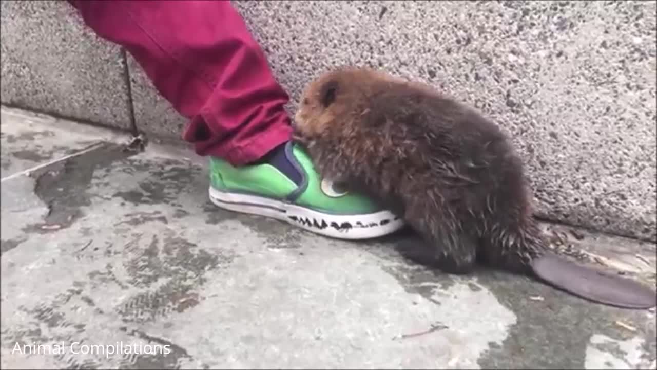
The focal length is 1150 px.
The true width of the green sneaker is 64mm.
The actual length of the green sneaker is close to 187mm.
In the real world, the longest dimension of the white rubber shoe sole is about 179mm.
